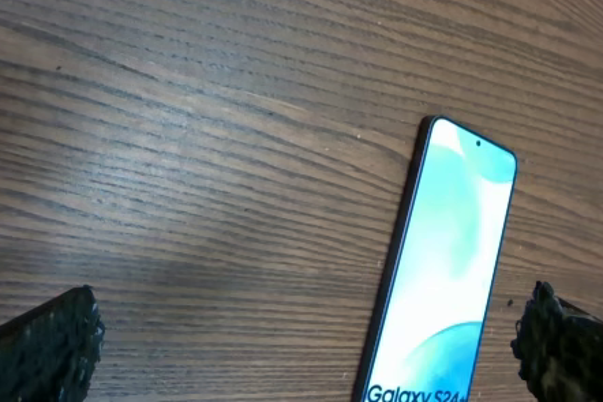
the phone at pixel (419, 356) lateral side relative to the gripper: right
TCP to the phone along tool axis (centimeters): 8.8
